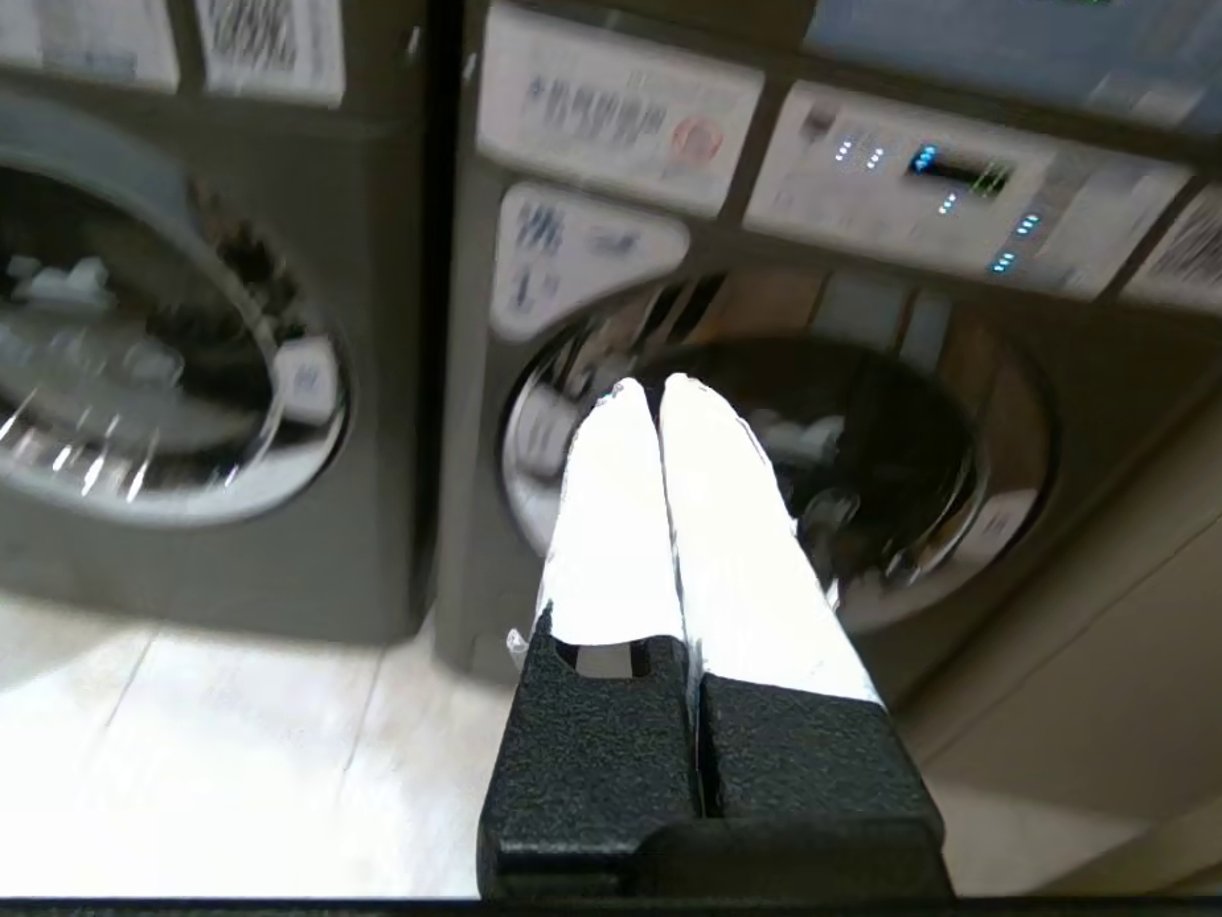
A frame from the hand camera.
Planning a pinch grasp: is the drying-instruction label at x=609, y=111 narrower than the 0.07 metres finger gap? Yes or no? No
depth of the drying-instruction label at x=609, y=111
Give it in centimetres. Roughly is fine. 60 centimetres
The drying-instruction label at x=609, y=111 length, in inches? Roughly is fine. 7 inches
